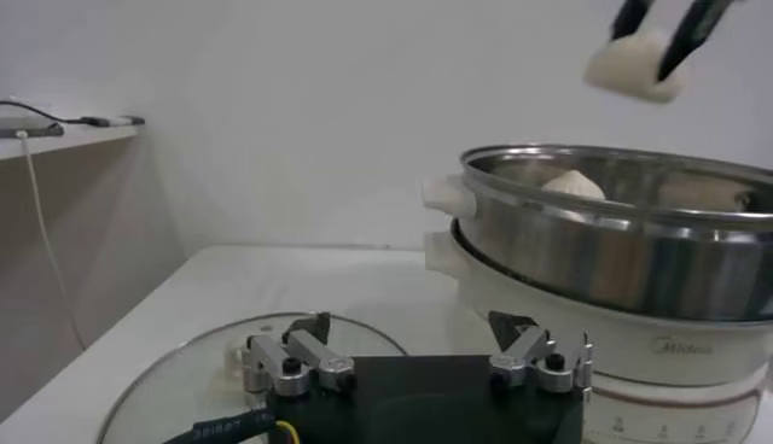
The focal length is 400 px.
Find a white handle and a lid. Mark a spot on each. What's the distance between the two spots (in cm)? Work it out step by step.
White handle: at (447, 196), depth ≈ 35.2 cm
Lid: at (184, 392), depth ≈ 38.1 cm
Gap across the image ≈ 31.3 cm
Depth gap = 38.1 - 35.2 = 2.9 cm
Distance = √(gap across the image² + depth gap²) = √(31.3² + 2.9²) = 31.4 cm
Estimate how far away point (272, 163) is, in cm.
67.9
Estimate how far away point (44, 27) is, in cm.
61.2
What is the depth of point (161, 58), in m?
0.62
